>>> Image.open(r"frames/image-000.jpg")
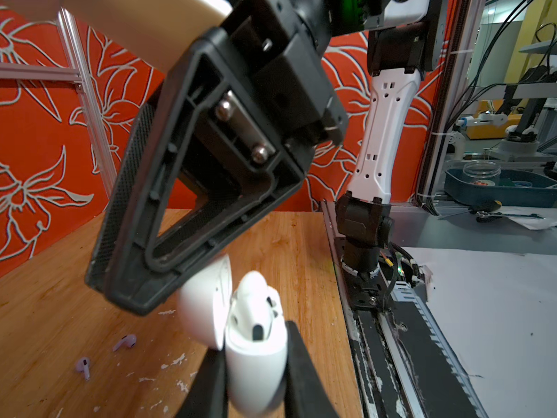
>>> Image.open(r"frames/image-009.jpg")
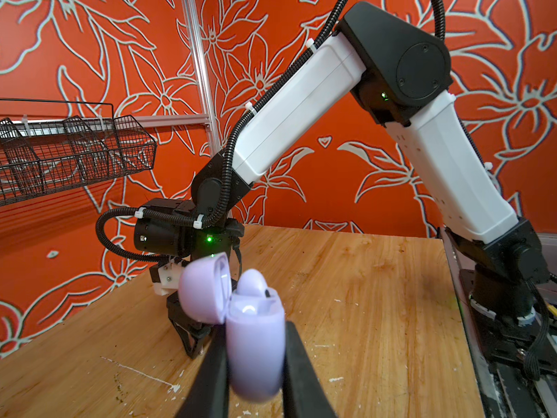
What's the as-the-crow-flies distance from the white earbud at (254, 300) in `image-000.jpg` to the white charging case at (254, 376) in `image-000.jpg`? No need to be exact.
0.02 m or so.
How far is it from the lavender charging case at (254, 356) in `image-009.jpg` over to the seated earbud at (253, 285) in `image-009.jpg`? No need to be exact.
About 0.02 m, straight-line.
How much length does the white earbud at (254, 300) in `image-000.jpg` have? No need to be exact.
0.02 m or so.
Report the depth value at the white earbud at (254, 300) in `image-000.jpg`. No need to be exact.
0.08 m.
